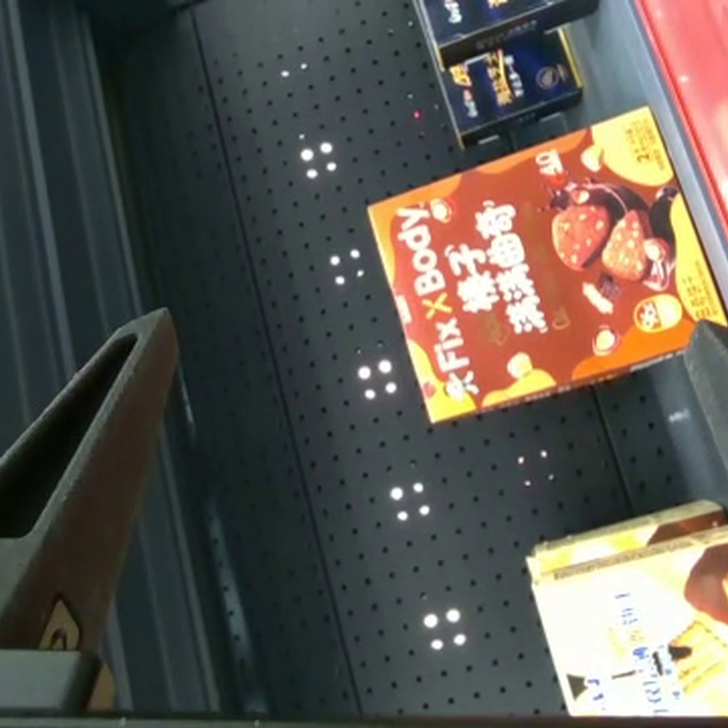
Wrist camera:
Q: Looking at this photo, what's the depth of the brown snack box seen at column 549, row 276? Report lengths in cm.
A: 37.1
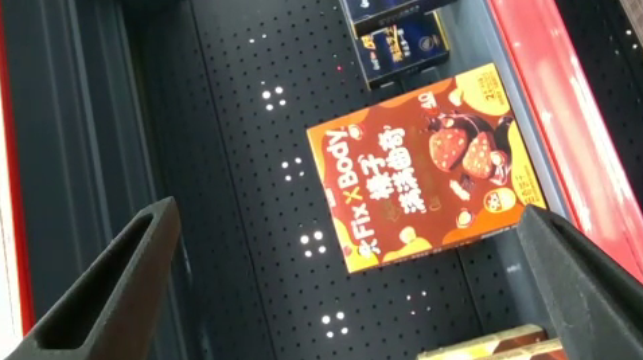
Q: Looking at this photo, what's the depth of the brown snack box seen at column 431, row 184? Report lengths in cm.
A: 37.0
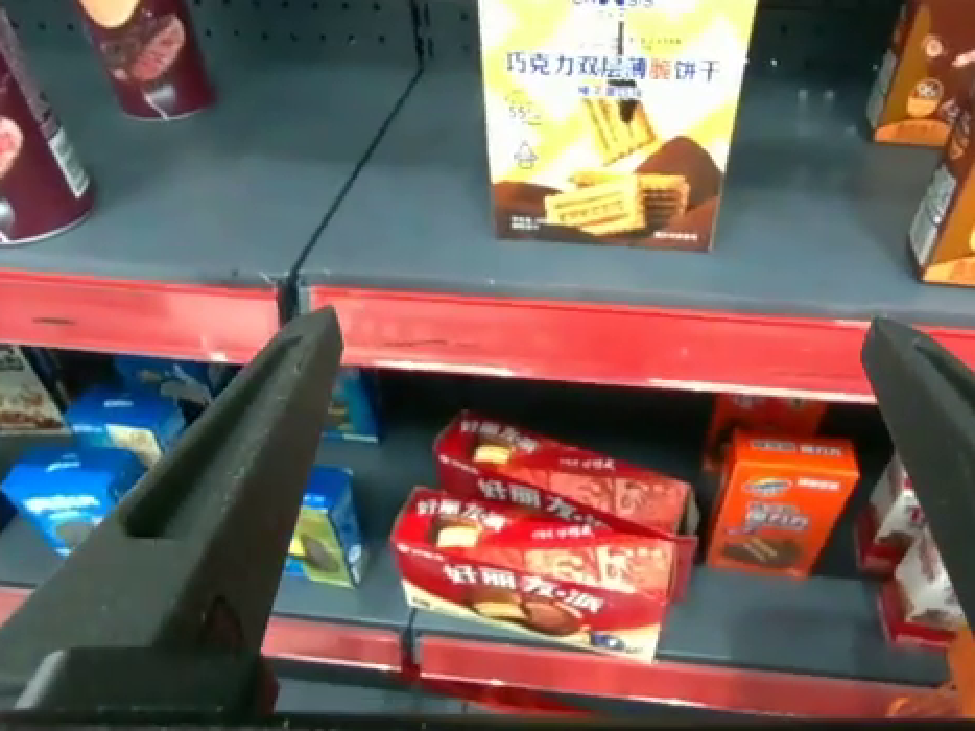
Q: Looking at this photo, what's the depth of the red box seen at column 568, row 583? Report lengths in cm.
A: 56.7
